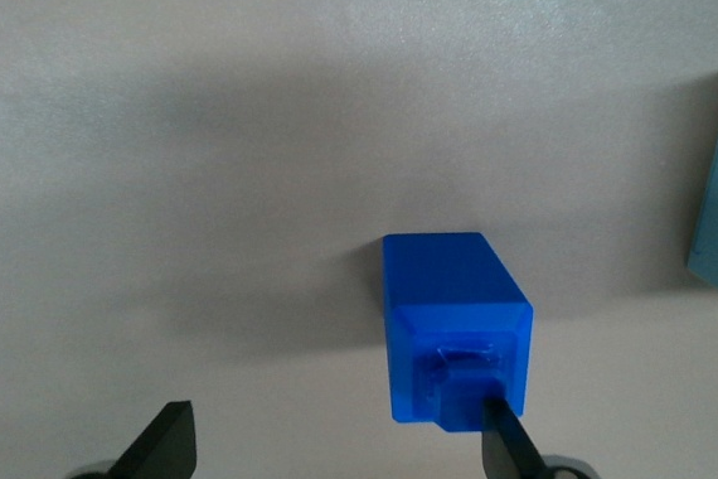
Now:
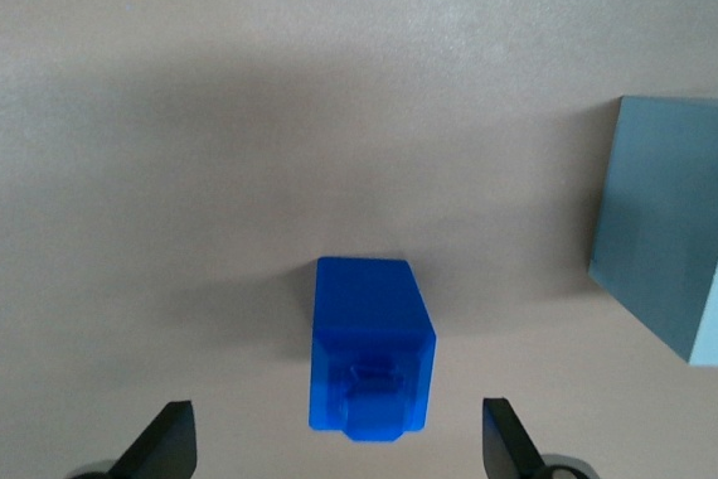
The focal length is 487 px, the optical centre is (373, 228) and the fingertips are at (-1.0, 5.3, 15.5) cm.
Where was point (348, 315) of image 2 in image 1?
[428, 292]
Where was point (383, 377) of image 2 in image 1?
[476, 358]
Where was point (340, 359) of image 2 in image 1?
[425, 341]
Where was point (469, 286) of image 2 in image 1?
[553, 278]
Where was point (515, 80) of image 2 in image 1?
[614, 47]
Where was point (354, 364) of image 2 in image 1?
[441, 345]
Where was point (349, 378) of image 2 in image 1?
[437, 362]
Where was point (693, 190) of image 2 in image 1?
out of view
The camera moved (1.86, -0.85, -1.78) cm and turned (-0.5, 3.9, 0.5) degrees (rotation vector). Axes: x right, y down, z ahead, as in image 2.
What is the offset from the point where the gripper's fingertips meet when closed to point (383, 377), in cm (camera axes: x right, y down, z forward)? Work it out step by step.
Match in image 1: (476, 358)
Lens distortion: small
Corrected for the turn = (476, 358) rotated by (0.5, -3.9, -0.5) degrees = (443, 351)
Shift in x = 443 - 383 = 60 px
Pixels from centre = 443 - 373 = 70 px
Depth = (focal length * move right - pixels from centre * move ahead) / shift = (487 * 1.86 - 70 * (-1.78)) / 60 = (905.82 - (-124.6)) / 60 = 1030.42 / 60 = 17.2 cm
Right of the camera = (x - centre x) * depth / focal length = (383 - 373) * 17.2 / 487 = 0.4 cm
Down from the camera = (y - centre y) * depth / focal length = (377 - 228) * 17.2 / 487 = 5.3 cm
Offset = (right, down, depth) - fingertips = (0.4, 5.3, 17.2) - (-1.0, 5.3, 15.5) = (1.4, 0.0, 1.7) cm
Is that point where the fingertips would close? no
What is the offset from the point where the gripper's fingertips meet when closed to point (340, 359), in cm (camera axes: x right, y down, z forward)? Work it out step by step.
Match in image 1: (425, 341)
Lens distortion: small
Corrected for the turn = (425, 341) rotated by (0.5, -3.9, -0.5) degrees = (393, 336)
Shift in x = 393 - 340 = 53 px
Pixels from centre = 393 - 373 = 20 px
Depth = (focal length * move right - pixels from centre * move ahead) / shift = (487 * 1.86 - 20 * (-1.78)) / 53 = (905.82 - (-35.6)) / 53 = 941.42 / 53 = 17.8 cm
Right of the camera = (x - centre x) * depth / focal length = (340 - 373) * 17.8 / 487 = -1.2 cm
Down from the camera = (y - centre y) * depth / focal length = (359 - 228) * 17.8 / 487 = 4.8 cm
Offset = (right, down, depth) - fingertips = (-1.2, 4.8, 17.8) - (-1.0, 5.3, 15.5) = (-0.2, -0.5, 2.3) cm
Is that point where the fingertips would close? no
